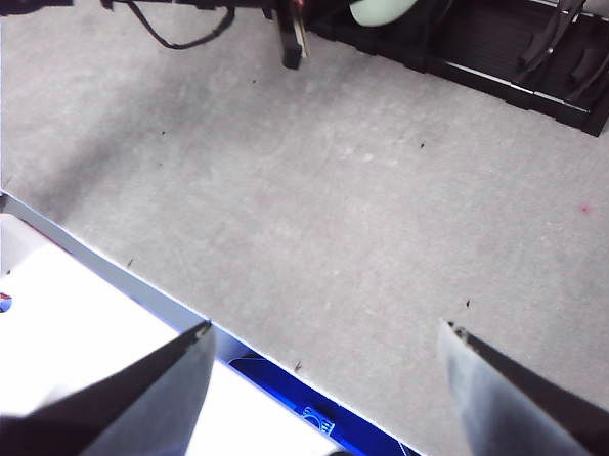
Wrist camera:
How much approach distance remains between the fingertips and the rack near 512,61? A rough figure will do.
Approximately 382mm.
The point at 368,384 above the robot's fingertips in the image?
No.
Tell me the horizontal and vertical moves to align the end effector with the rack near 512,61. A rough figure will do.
177mm to the right and 75mm up in the tool frame.
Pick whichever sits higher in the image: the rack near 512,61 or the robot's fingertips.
The rack near 512,61 is higher in the image.
